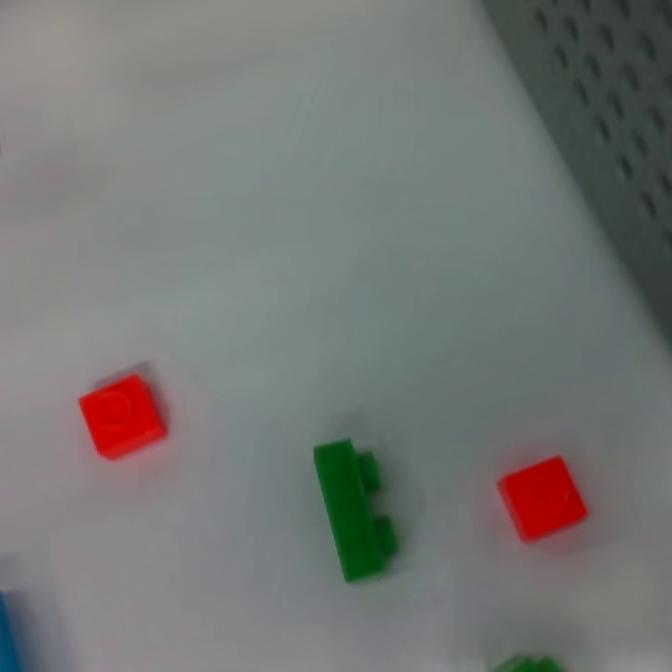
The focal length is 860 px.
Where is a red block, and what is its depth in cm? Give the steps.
Location: (120, 414)
Edge pixels: (108, 386), (136, 450)
Apparent span = sqrt((136 - 108)^2 + (450 - 386)^2) = 70 px
Physical span ≈ 1.7 cm
Depth = focal length * physical span / apparent span = 860 * 1.7 / 70 = 20.9 cm
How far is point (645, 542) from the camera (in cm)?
21.0
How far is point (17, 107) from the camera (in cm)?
24.4
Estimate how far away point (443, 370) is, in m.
0.222
